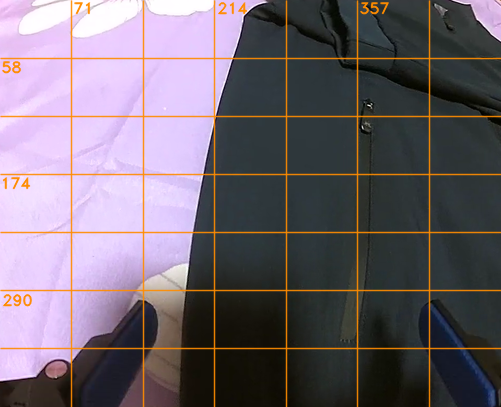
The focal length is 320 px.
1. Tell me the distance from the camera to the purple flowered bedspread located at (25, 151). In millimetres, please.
Approximately 167 mm.
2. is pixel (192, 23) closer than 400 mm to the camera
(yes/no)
yes
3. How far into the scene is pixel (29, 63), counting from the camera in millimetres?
It's 211 mm away.
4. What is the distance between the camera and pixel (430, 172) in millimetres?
Somewhere near 185 mm.
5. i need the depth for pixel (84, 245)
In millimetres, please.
Looks like 144 mm.
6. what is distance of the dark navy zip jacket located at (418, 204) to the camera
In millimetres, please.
Its depth is about 169 mm.
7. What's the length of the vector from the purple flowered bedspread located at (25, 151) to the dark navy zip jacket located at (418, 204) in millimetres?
245 mm or so.
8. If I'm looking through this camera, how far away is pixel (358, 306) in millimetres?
Pixel (358, 306) sits about 136 mm away.
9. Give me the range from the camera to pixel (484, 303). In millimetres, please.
The camera is 141 mm from pixel (484, 303).
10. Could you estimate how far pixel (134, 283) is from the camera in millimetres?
139 mm or so.
